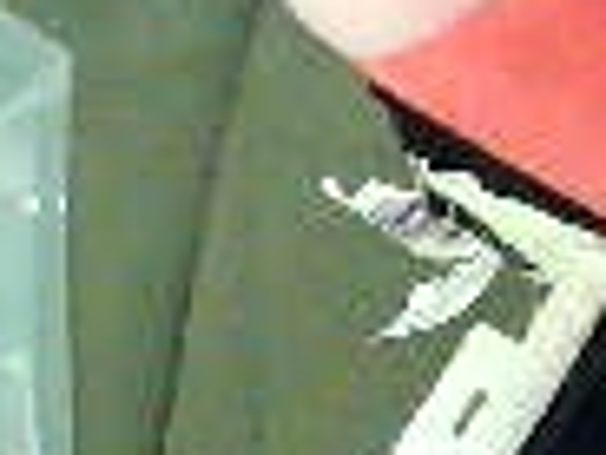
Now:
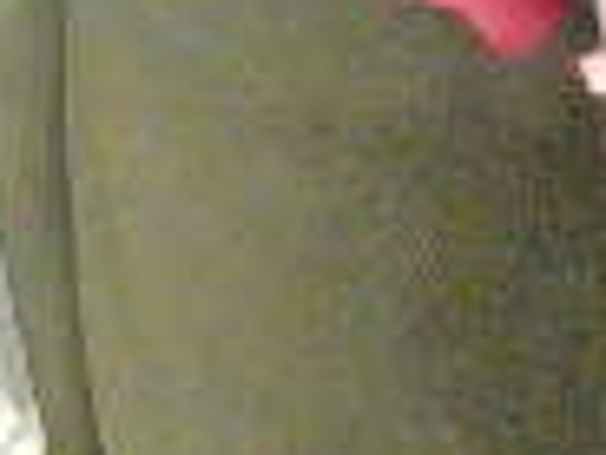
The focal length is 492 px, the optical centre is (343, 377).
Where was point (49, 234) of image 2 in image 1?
[147, 349]
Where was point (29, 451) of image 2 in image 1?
out of view
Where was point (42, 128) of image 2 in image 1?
[165, 232]
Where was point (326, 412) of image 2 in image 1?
out of view
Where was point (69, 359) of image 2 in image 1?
out of view
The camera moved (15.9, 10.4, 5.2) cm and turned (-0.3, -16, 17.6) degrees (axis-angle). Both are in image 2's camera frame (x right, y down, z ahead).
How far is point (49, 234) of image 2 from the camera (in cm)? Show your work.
Match in image 1: (147, 349)
Lens distortion: too large to triangulate
Depth by eye: about 29.9 cm
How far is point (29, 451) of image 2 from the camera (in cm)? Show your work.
Match in image 1: out of view, so can't triangulate
Depth by eye: about 31.6 cm
